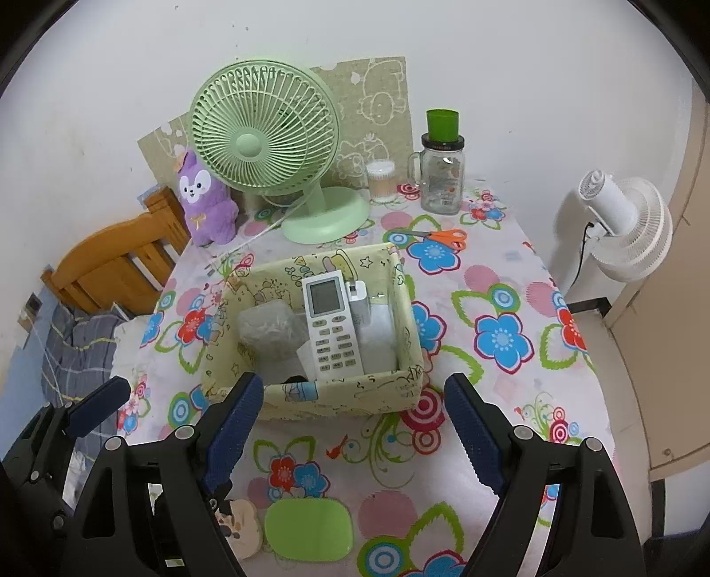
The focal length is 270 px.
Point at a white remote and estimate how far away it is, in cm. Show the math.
Location: (331, 329)
Opposite edges: (308, 330), (352, 321)
Size in the image = sqrt((352 - 308)^2 + (330 - 321)^2) = 45 px
Actual size ≈ 4.4 cm
Distance = focal length * actual size / size in the image = 270 * 4.4 / 45 = 26.4 cm
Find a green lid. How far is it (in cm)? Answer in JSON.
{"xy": [442, 121], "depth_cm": 33.0}
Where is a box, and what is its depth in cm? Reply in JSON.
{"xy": [393, 391], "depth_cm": 21.4}
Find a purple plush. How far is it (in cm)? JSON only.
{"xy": [211, 211], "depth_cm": 47.4}
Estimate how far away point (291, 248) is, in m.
0.47
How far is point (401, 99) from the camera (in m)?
0.41
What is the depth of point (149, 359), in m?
0.37
